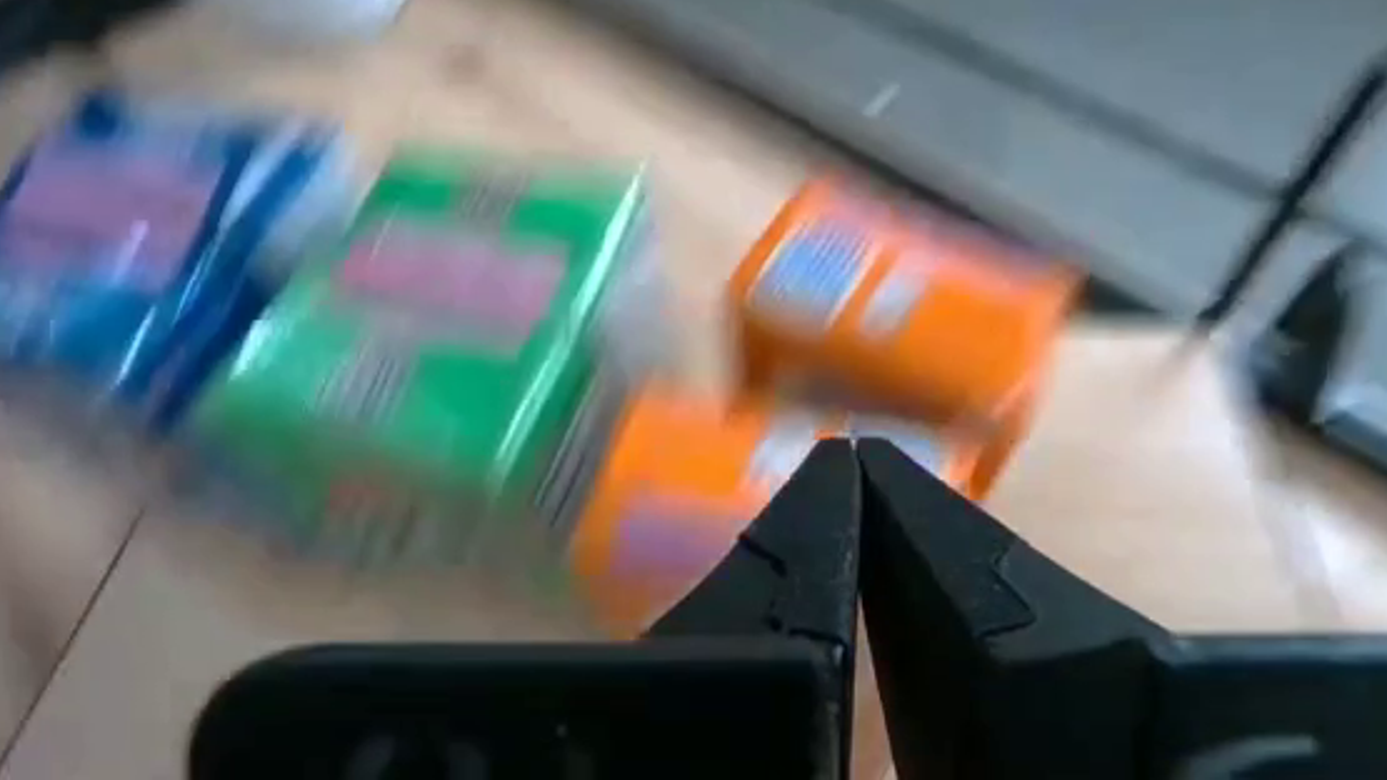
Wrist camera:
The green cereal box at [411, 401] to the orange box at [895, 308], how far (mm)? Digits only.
104
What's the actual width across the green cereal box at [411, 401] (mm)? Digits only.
82
